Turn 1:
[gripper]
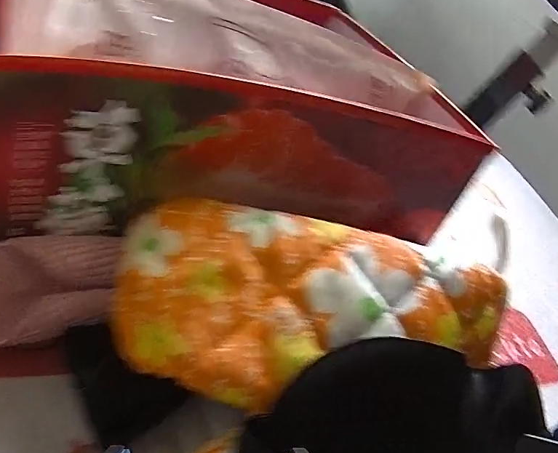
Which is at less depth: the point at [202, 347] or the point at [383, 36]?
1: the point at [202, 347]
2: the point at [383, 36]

1: the point at [202, 347]

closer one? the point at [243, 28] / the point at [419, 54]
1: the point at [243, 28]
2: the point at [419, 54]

1: the point at [243, 28]

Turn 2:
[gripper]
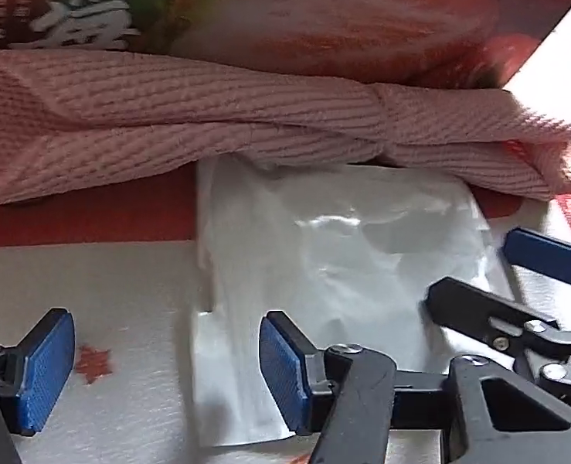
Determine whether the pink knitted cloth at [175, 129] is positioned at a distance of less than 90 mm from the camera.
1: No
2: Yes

1: No

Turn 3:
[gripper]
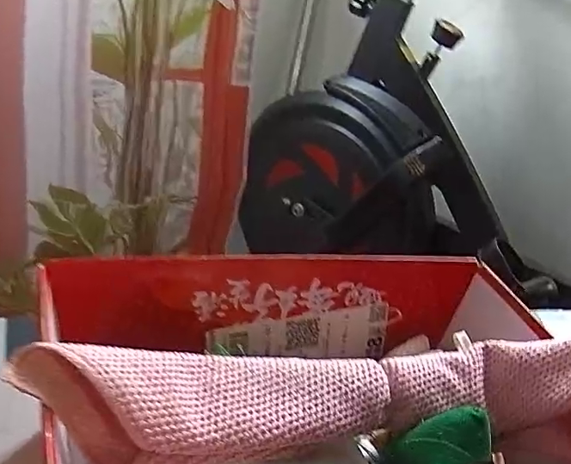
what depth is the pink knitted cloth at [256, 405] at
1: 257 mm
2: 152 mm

1: 257 mm

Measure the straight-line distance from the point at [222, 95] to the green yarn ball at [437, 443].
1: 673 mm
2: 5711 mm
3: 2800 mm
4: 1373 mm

1: 673 mm

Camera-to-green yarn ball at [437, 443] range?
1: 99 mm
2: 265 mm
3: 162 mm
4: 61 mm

2: 265 mm

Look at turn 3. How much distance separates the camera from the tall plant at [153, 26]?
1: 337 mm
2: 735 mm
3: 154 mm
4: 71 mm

2: 735 mm

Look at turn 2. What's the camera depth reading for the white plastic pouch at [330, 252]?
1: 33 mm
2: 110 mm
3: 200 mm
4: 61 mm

3: 200 mm

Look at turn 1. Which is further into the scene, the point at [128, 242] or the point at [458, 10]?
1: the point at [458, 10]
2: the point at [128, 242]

1: the point at [458, 10]

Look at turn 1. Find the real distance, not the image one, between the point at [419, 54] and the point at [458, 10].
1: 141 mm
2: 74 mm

1: 141 mm

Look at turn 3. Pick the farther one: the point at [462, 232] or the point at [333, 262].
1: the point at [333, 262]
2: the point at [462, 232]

2: the point at [462, 232]

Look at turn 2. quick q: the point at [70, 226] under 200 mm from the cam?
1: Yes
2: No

1: Yes

